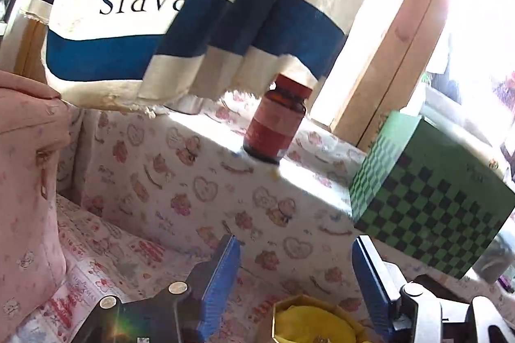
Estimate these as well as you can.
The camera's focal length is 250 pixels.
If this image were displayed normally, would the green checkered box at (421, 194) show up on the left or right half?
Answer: right
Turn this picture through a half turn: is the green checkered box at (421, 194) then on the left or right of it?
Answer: left
